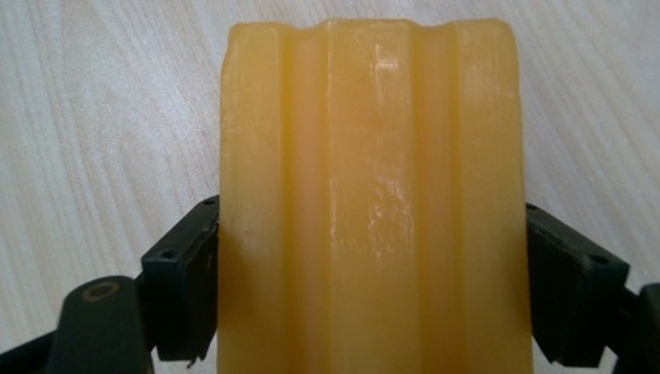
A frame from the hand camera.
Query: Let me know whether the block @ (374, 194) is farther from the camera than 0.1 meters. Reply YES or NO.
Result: NO
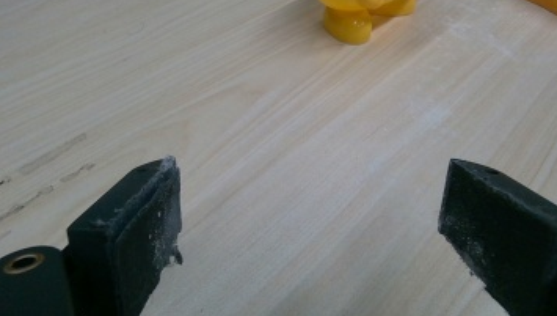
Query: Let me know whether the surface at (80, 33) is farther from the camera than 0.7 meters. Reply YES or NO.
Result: NO
